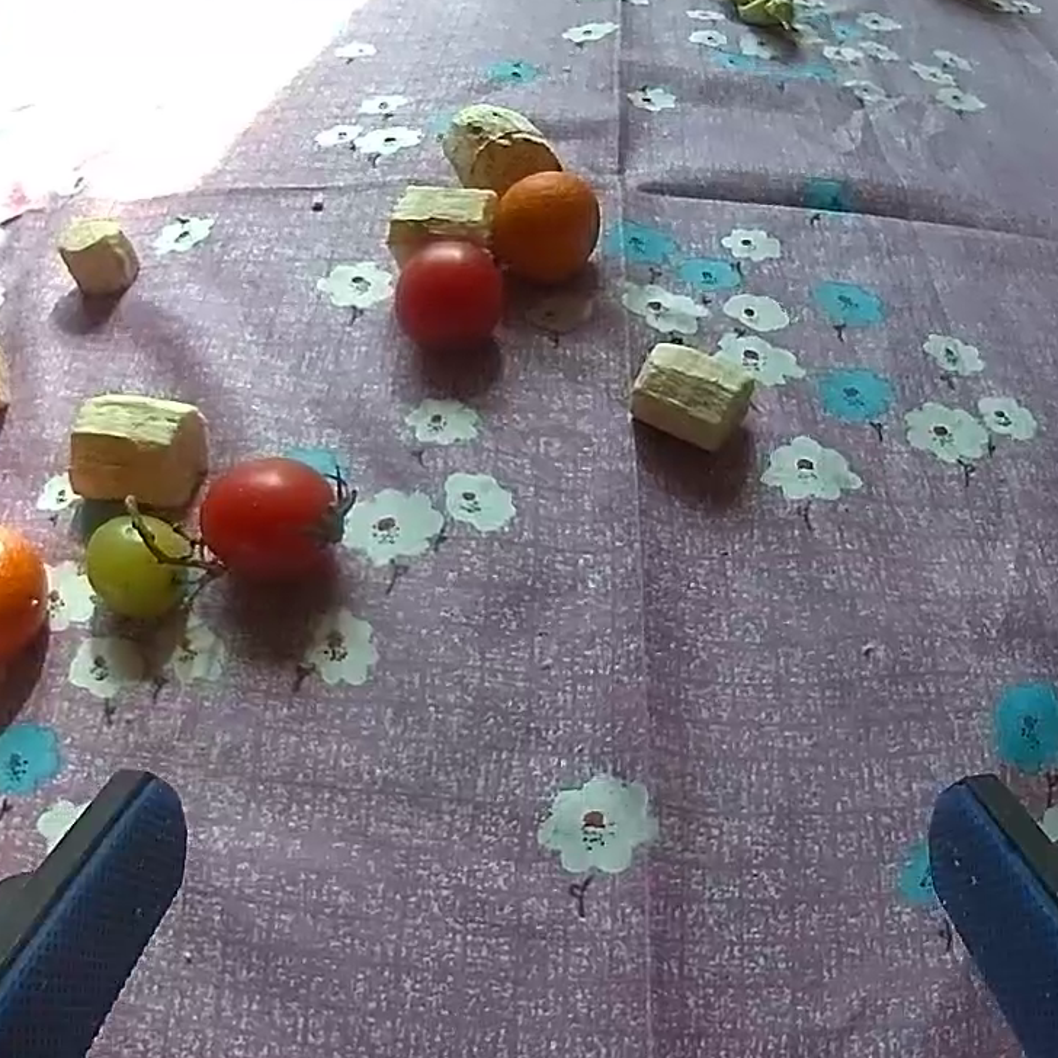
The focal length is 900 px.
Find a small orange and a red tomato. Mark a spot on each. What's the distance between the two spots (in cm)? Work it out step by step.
Small orange: pixel (544, 223), depth ≈ 26.2 cm
Red tomato: pixel (448, 288), depth ≈ 24.8 cm
Difference in the image plane ≈ 3.7 cm
Depth difference = 26.2 - 24.8 = 1.4 cm
Total distance = √(difference in the image plane² + depth difference²) = √(3.7² + 1.4²) = 4.0 cm
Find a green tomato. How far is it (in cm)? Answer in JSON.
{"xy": [132, 577], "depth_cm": 20.1}
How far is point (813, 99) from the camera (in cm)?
35.9
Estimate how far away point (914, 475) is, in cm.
23.7
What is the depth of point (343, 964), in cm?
16.6
